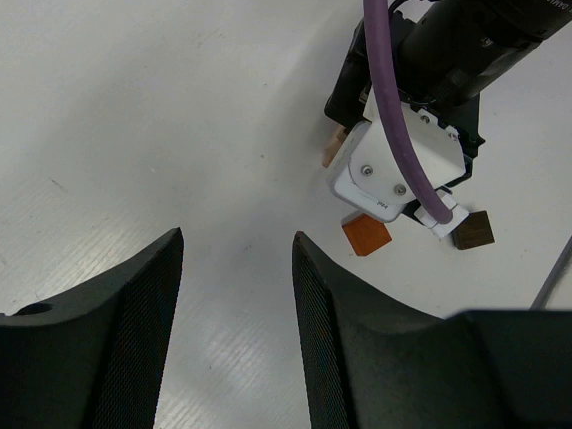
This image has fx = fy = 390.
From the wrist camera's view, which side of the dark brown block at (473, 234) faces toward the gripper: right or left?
left

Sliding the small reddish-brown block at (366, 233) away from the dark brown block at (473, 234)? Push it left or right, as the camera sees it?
left

